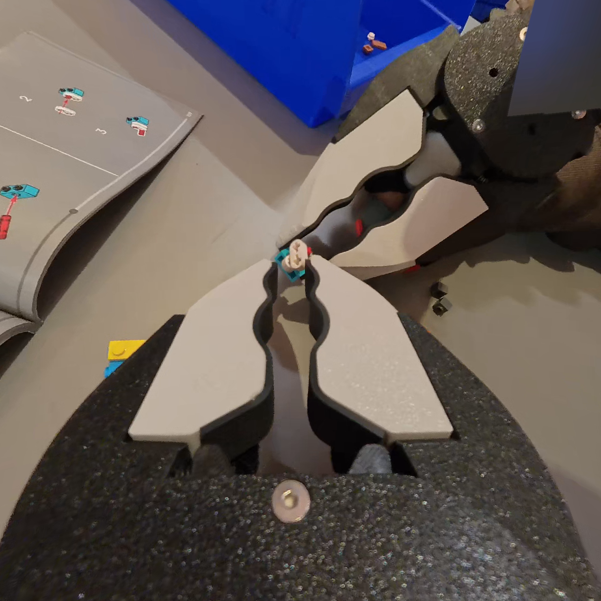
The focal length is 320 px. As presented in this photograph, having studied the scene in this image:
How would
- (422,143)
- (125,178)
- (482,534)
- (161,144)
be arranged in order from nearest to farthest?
(482,534) → (422,143) → (125,178) → (161,144)

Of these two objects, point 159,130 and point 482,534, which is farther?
point 159,130

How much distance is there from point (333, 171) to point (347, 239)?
0.271 feet

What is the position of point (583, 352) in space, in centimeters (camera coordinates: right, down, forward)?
(21.6, 3.8, 25.0)

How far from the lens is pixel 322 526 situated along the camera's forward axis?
4.9cm

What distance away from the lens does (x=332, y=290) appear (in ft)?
0.34

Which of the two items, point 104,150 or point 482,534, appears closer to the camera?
point 482,534

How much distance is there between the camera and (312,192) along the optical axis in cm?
14.8

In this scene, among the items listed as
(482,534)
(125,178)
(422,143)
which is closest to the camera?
(482,534)

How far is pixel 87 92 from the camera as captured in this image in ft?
0.66

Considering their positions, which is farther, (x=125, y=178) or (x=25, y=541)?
(x=125, y=178)

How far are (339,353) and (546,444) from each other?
205 millimetres

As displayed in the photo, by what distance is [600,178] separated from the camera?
0.21 m

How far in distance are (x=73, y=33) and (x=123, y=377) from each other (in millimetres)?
289

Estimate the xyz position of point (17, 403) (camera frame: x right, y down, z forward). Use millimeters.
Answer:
(-120, 43, 134)

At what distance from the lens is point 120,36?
0.23 metres

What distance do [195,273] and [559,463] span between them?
0.25 m

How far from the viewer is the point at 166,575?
44mm

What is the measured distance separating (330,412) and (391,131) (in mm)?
130

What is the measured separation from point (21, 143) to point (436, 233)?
8.42 inches

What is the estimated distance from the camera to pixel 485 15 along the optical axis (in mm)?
517

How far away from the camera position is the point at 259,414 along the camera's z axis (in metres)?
0.07

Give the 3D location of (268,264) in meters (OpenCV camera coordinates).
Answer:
(-0.012, -0.014, 0.118)
